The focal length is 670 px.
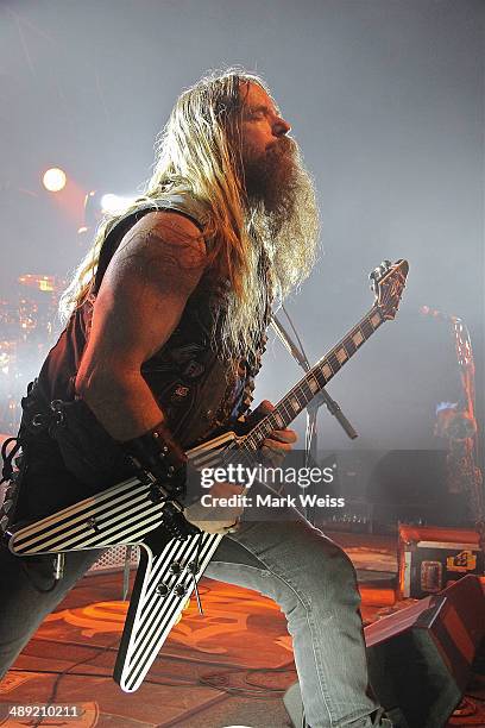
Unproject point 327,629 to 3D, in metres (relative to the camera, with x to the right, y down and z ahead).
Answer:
(0.16, 0.50, 1.25)

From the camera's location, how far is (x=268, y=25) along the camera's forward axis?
8.18 ft

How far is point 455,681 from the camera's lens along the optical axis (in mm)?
1592

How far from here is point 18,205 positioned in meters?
2.86

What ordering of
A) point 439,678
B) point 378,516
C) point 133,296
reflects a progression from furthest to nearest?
point 378,516 → point 439,678 → point 133,296

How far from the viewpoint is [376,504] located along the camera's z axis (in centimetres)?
292

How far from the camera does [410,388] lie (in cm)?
256

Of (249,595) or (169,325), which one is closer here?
(169,325)

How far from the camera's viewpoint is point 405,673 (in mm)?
1618

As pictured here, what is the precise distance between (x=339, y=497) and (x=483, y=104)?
1535 millimetres

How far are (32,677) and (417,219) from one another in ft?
6.61

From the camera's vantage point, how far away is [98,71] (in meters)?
2.67

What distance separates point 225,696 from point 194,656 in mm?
396

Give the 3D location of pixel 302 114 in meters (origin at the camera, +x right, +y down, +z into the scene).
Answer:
(0.22, -0.92, 2.46)

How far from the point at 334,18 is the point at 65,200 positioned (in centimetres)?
126

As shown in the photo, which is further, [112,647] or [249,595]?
[249,595]

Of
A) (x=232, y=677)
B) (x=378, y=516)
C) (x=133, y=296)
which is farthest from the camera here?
(x=378, y=516)

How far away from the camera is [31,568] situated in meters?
1.18

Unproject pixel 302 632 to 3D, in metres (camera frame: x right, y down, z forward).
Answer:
(0.11, 0.51, 1.27)

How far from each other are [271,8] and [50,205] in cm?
118

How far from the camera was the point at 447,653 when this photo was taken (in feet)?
5.42

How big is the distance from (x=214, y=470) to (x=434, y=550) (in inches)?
72.4
